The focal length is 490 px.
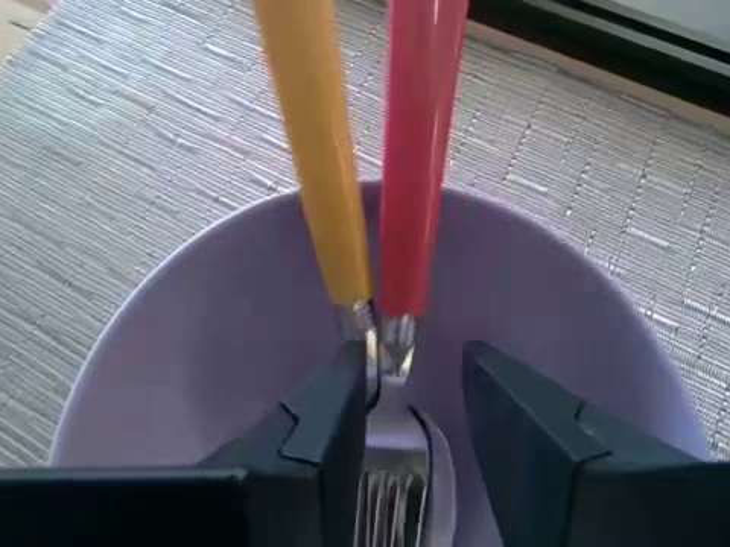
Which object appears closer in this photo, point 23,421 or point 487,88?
point 23,421

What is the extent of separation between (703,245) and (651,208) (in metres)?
0.025

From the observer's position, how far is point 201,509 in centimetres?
3.5

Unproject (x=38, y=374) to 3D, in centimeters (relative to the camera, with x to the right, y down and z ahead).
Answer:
(-12.9, 4.0, 19.6)

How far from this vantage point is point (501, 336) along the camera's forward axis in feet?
0.501

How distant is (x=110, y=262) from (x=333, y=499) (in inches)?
7.26

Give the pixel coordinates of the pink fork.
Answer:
(420,152)

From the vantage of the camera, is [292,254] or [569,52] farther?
[569,52]

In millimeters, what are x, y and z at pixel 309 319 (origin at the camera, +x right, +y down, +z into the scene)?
(-17, 14, 154)

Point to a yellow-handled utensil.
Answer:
[312,152]

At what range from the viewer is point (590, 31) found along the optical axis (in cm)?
23.1

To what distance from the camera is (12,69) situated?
0.258m

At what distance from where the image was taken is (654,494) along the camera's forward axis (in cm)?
4.5

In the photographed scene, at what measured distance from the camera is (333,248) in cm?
11.6

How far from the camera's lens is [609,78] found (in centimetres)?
23.6

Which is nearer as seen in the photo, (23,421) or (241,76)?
(23,421)

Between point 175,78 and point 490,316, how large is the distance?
20.1 centimetres

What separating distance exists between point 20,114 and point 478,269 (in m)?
0.241

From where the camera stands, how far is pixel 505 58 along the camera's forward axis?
0.798 ft
